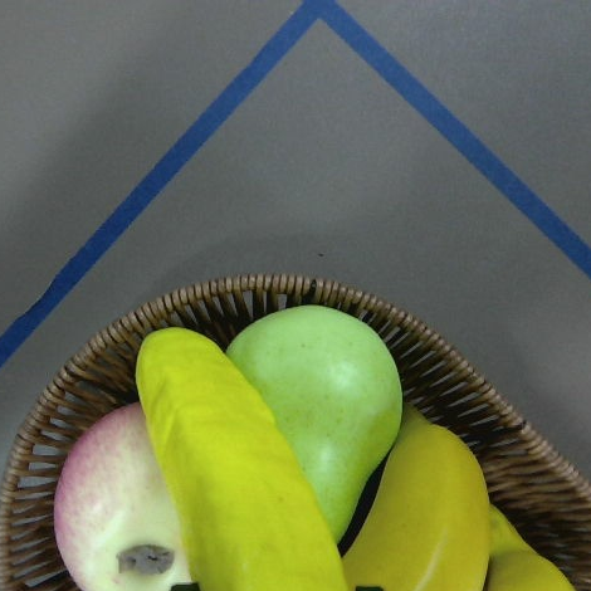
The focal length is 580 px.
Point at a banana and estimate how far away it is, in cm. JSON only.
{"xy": [420, 546], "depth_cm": 19.1}
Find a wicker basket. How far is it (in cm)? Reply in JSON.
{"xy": [562, 516], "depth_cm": 25.3}
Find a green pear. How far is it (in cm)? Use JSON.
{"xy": [320, 365], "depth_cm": 20.8}
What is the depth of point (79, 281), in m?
0.285
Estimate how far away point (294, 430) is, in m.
0.205
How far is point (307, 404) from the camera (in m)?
0.205
